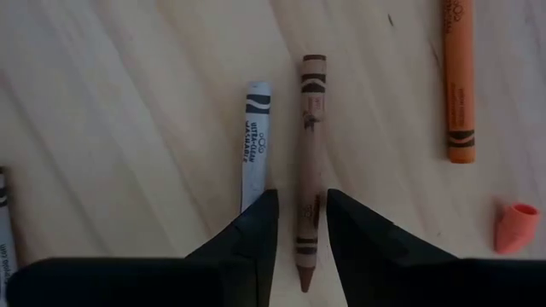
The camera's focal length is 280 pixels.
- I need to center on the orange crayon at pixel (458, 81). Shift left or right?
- Right.
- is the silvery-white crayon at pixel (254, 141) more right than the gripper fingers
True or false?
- False.
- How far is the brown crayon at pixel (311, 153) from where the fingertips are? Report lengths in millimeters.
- 23 mm.
